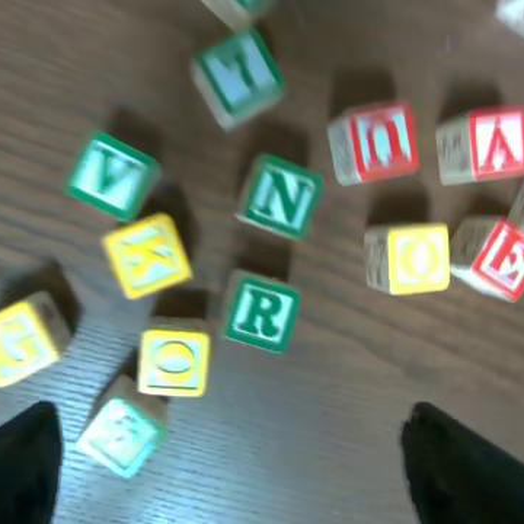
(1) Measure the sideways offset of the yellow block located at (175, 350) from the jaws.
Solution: left by 2.4 centimeters
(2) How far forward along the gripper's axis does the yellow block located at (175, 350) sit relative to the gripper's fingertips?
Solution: approximately 10.3 centimeters
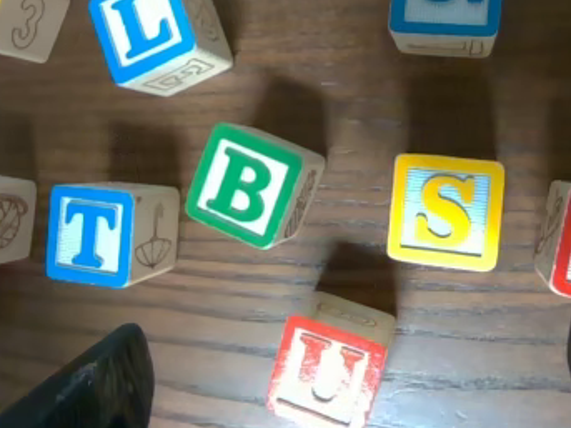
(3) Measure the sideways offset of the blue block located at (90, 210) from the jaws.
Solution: left by 8.0 centimeters
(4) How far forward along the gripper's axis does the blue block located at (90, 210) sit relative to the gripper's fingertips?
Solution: approximately 7.6 centimeters
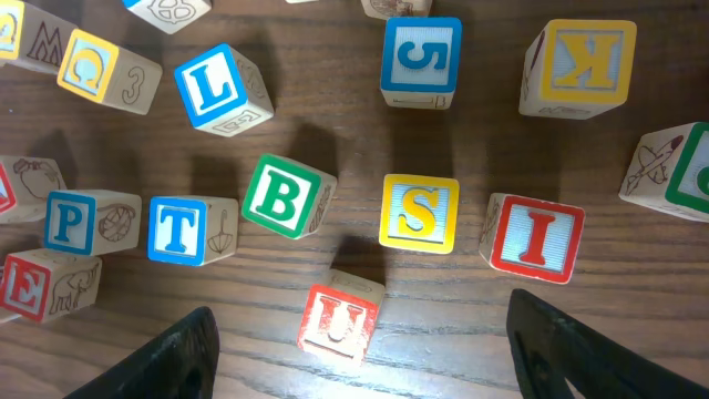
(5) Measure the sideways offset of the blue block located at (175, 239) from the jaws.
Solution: left by 8.2 centimeters
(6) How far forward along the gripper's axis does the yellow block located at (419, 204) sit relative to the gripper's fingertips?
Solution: approximately 5.9 centimeters
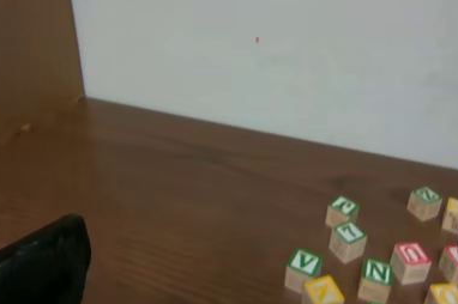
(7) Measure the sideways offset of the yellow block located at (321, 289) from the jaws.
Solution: right by 4.8 centimeters
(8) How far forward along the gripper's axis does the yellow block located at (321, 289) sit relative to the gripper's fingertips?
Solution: approximately 18.7 centimeters
